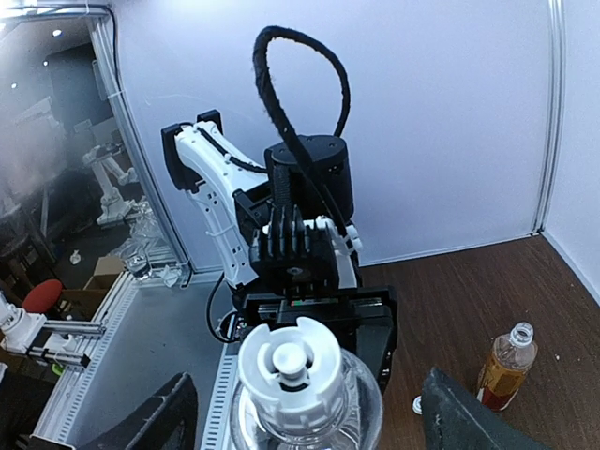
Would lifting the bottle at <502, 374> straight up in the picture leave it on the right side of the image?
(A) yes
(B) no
A

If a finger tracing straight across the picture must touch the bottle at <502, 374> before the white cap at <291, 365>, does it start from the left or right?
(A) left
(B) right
B

